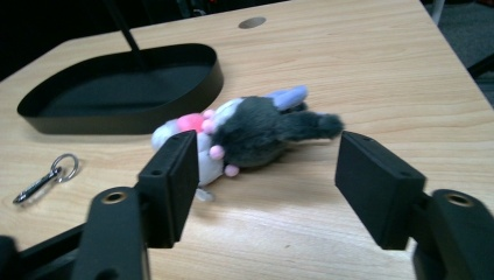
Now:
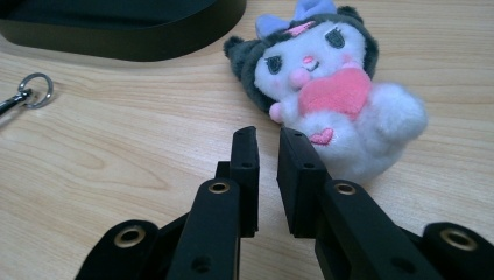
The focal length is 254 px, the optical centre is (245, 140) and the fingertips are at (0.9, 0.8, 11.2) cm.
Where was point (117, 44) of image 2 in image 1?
[127, 124]
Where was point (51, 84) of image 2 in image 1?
[77, 161]
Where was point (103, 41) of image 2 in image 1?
[116, 123]
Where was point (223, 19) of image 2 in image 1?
[205, 96]
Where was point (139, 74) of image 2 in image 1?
[144, 144]
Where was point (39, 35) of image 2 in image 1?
[65, 125]
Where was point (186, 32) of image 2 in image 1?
[179, 108]
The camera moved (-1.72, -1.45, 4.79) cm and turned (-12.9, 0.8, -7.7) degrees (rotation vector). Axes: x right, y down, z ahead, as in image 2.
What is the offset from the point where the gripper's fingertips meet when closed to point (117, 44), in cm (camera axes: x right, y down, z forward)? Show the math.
Same point in image 1: (127, 124)
Lens distortion: small
With the camera's turn undone = (127, 124) rotated by (12.9, -0.8, 7.7) degrees = (124, 47)
Disparity in x = 124 - 117 = 7 px, too small to triangulate
Depth by eye ≈ 20.6 cm
Right of the camera ≈ -10.6 cm
Down from the camera ≈ -7.9 cm
Offset = (right, down, depth) - fingertips = (-10.6, -7.9, 20.6) - (0.9, 0.8, 11.2) = (-11.5, -8.7, 9.4) cm
Would the fingertips close on that exact spot? no
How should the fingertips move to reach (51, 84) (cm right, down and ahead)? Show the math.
Same point in image 1: (77, 161)
Lens distortion: small
With the camera's turn undone = (77, 161) rotated by (12.9, -0.8, 7.7) degrees = (71, 80)
Disparity in x = 71 - 51 = 20 px
Pixels from centre = 71 - 245 = -174 px
Depth = (focal length · move right - pixels from centre · move ahead) / disparity = (254 · (-1.72) - (-174) · 4.79) / 20 = (-436.88 - (-833.46)) / 20 = 396.58 / 20 = 19.8 cm
Right of the camera ≈ -15.3 cm
Down from the camera ≈ -4.4 cm
Offset = (right, down, depth) - fingertips = (-15.3, -4.4, 19.8) - (0.9, 0.8, 11.2) = (-16.2, -5.2, 8.6) cm
Would the fingertips close on that exact spot? no
